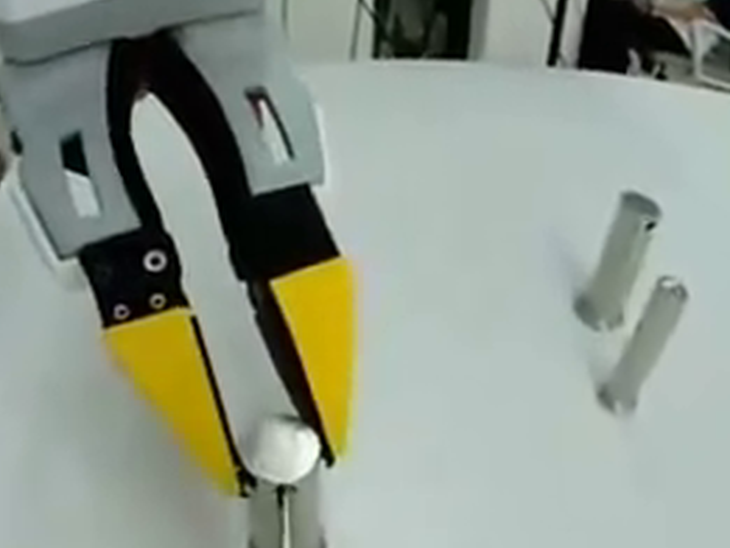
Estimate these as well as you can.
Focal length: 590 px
Tell me the distance from the camera to the spot at (264, 90). about 15.7 centimetres
How far is the spot at (102, 356) to the spot at (384, 328)? about 12.5 centimetres
From this vantage point, how far off is the spot at (384, 328)? about 26.0 centimetres
What's the depth of the spot at (255, 437) in this frame? about 13.5 centimetres
